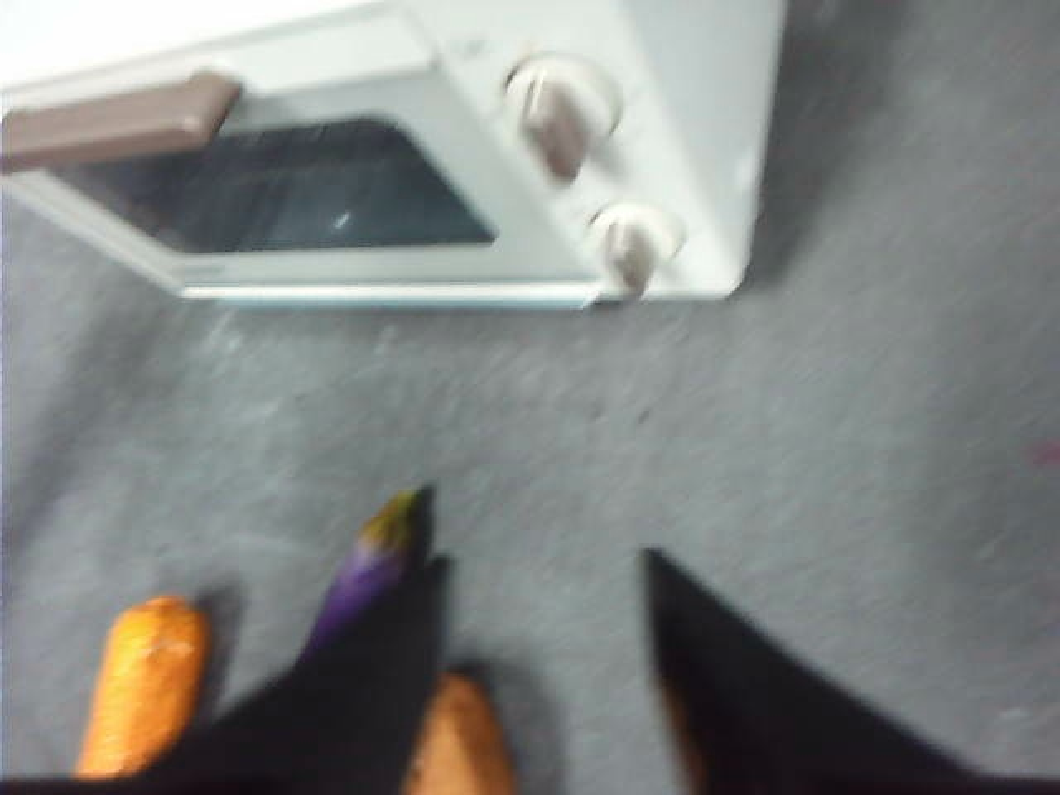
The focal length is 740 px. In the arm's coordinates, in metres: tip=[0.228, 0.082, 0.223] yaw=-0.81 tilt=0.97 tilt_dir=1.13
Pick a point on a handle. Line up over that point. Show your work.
Handle: at (174, 116)
Going straight down, the gripper lands at: (790, 709)
Offset right in the image ≈ -0.136 m
Offset up in the image ≈ 0.170 m
Image right, in the arm's axes = (cos(yaw), sin(yaw)) = (cos(-0.81), sin(-0.81)) = (0.689, -0.724)
Image up, in the arm's axes = (-sin(yaw), cos(yaw)) = (0.724, 0.689)
Move = offset right * image right + offset up * image up = -0.136 * (0.689, -0.724) + 0.170 * (0.724, 0.689) = (0.029, 0.216) m
Goal = tip + move = (0.228, 0.082) + (0.029, 0.216) = (0.257, 0.298) m
Length of the move = sqrt(0.029^2 + 0.216^2) = 0.218 m
Lined up to begin with (within 0.02 m)? 0.218 >= 0.02, so no
